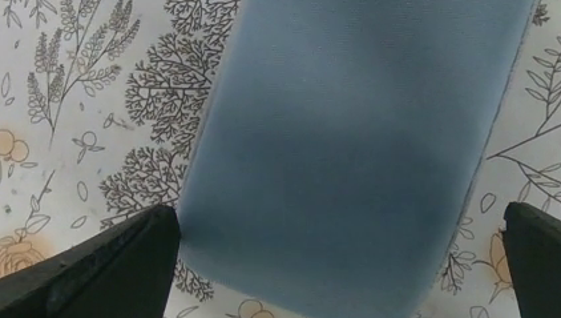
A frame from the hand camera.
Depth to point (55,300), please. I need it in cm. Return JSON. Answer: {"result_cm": 9.3}
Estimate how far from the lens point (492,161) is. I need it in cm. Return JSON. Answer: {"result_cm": 18.3}
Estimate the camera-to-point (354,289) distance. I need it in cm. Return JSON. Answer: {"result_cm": 15.1}
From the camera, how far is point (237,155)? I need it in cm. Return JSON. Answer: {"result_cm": 15.2}
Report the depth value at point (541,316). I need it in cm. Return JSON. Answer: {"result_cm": 11.8}
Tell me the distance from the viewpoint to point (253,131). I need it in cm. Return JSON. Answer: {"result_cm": 15.0}
